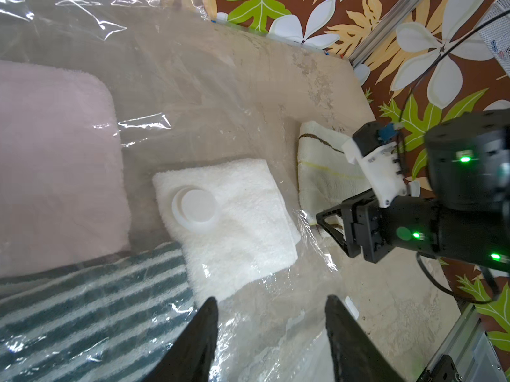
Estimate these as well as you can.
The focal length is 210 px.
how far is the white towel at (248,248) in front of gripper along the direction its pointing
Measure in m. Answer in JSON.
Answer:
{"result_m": 0.139}
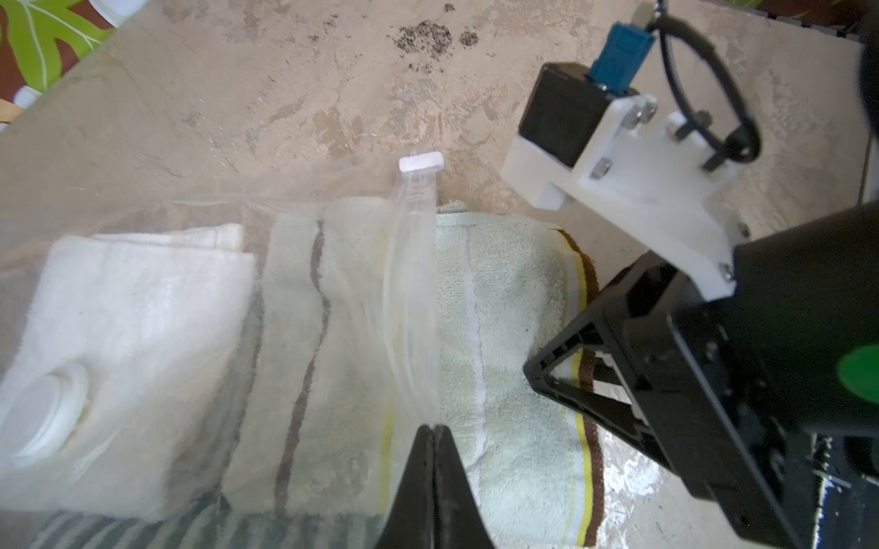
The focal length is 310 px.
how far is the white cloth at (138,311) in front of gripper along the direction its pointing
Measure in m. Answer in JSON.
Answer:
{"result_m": 0.095}
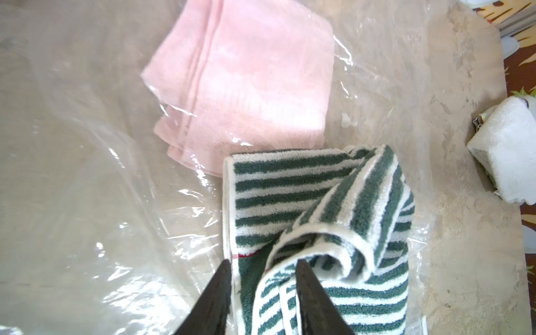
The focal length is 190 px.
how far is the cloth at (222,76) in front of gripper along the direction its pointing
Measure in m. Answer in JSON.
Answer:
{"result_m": 0.144}
